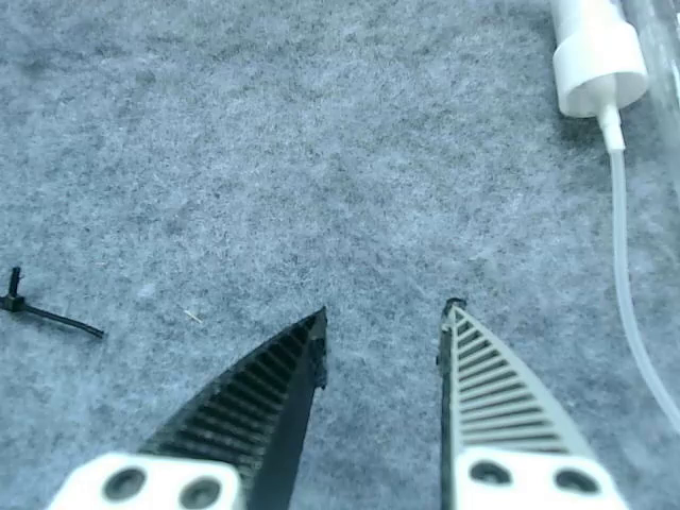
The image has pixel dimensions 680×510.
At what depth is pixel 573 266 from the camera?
0.132m

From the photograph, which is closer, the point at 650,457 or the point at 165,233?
the point at 650,457

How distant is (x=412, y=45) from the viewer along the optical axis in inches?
6.04

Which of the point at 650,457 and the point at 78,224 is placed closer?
the point at 650,457

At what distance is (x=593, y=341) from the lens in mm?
127

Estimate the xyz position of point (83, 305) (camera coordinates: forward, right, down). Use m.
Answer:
(0.143, -0.077, 0.015)

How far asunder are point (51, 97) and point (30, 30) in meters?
0.031

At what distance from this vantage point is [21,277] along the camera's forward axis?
14.8cm

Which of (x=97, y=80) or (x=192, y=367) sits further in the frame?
(x=97, y=80)

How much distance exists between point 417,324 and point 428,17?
9.9cm

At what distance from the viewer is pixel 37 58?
16.6cm

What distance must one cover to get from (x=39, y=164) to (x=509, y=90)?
5.92 inches

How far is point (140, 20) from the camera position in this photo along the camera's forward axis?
16.6cm

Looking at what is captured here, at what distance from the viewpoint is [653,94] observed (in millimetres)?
142

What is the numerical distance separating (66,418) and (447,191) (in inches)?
4.99

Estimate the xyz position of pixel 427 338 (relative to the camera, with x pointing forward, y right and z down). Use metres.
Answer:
(0.131, 0.023, 0.023)

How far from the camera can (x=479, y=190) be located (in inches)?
5.51

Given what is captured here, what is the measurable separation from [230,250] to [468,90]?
3.43 inches

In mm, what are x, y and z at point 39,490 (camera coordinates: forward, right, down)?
(132, -83, 65)

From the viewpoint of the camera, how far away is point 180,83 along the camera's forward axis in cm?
15.8

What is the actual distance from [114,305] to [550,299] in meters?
0.125
